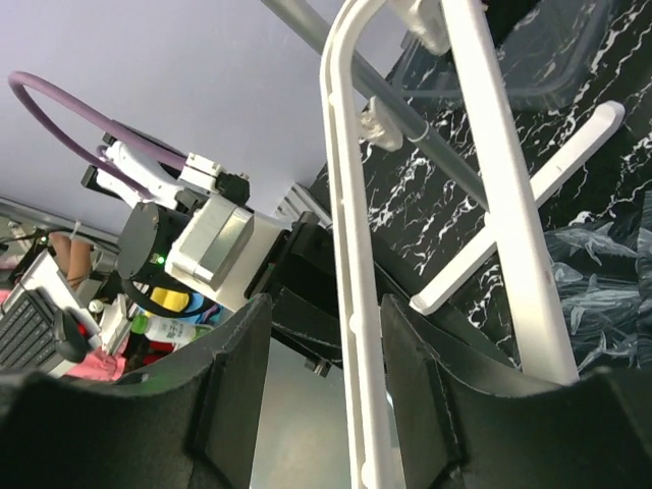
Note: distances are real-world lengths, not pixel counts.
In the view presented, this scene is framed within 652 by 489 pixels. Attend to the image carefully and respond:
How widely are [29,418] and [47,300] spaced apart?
89.7 cm

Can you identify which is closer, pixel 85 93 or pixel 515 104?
pixel 515 104

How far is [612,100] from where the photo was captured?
1.690ft

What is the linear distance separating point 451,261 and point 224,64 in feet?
1.830

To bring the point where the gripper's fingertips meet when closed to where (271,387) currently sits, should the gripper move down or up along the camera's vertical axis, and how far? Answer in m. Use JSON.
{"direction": "down", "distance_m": 0.258}

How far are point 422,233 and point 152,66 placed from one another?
56.0cm

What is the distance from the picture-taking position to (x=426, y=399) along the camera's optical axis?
0.082 m

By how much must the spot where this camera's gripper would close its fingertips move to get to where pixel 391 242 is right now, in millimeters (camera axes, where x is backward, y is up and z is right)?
(-551, 30, 110)

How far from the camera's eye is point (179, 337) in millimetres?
942

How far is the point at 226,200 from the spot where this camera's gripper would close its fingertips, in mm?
87

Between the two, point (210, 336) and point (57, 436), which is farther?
point (210, 336)

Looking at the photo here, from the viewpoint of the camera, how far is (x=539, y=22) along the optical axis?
635 mm

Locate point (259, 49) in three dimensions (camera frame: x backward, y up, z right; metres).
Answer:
(-0.770, 0.387, -0.137)

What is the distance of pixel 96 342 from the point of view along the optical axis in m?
0.723

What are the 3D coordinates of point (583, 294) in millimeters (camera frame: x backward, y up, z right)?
(-446, -52, 286)

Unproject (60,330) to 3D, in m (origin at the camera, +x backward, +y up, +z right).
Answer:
(-0.721, -0.149, -0.493)

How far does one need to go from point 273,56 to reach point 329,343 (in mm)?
712

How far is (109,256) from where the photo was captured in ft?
2.749

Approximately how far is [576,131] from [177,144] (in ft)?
2.280

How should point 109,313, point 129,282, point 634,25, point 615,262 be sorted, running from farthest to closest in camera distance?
point 109,313
point 634,25
point 615,262
point 129,282

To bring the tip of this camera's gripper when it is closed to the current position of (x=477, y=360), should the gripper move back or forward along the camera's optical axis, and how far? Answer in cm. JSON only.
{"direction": "back", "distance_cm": 6.6}

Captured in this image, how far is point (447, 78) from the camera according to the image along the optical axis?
729 mm

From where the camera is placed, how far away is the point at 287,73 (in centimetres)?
81.8

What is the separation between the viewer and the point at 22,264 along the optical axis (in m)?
0.762

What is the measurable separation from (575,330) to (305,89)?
67.9cm

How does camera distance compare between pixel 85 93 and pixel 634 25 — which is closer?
pixel 634 25

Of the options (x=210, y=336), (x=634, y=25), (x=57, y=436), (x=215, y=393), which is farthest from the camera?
(x=634, y=25)
